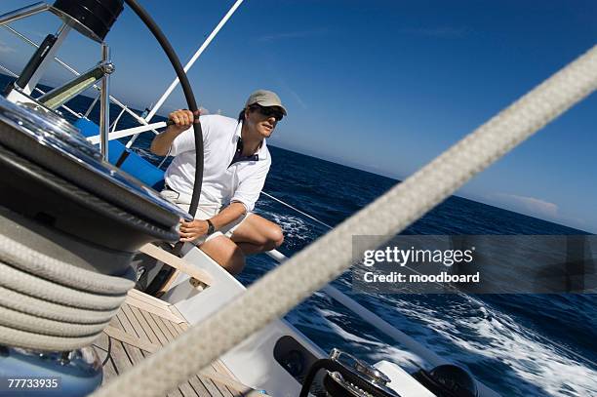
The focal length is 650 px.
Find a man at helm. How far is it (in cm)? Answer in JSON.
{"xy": [223, 178], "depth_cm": 363.3}
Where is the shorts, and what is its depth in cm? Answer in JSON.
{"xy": [203, 214], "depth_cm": 360.6}
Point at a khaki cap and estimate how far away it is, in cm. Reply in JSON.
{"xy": [265, 99], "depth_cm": 351.4}
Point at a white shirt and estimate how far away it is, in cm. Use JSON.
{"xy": [218, 165], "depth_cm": 359.0}
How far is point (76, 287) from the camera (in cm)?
164.7
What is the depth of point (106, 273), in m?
1.685
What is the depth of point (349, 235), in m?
1.360
